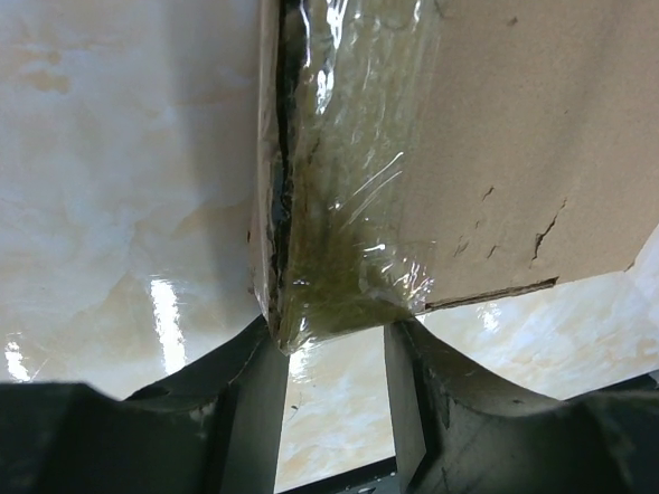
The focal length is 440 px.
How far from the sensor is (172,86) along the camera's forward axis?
0.320ft

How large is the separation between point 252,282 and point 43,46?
0.253ft

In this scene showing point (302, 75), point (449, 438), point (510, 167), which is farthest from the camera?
point (510, 167)

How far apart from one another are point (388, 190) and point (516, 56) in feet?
0.141

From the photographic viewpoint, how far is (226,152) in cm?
11.1

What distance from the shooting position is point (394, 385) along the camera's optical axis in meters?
0.117

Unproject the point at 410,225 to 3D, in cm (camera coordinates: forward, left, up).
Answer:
(11.2, -2.1, 0.6)

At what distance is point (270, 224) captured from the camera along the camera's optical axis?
0.100 meters

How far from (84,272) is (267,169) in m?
0.061

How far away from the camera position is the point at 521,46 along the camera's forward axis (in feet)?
0.331

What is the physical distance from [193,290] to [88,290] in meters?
0.028

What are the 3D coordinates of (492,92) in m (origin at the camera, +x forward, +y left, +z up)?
(0.103, -0.039, 0.037)

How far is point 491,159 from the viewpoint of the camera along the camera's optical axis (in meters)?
0.111

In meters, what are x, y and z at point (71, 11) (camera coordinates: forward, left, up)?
(0.083, 0.049, 0.045)

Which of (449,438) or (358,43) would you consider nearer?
(449,438)

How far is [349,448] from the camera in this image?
0.761ft

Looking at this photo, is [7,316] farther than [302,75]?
Yes

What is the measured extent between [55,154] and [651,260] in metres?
0.268

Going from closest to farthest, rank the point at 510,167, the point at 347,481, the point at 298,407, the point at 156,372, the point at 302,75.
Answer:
the point at 302,75 → the point at 510,167 → the point at 156,372 → the point at 298,407 → the point at 347,481

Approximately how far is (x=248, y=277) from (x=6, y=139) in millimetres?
70

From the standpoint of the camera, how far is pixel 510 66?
0.102m

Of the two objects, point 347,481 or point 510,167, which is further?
point 347,481

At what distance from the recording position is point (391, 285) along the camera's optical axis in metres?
0.119
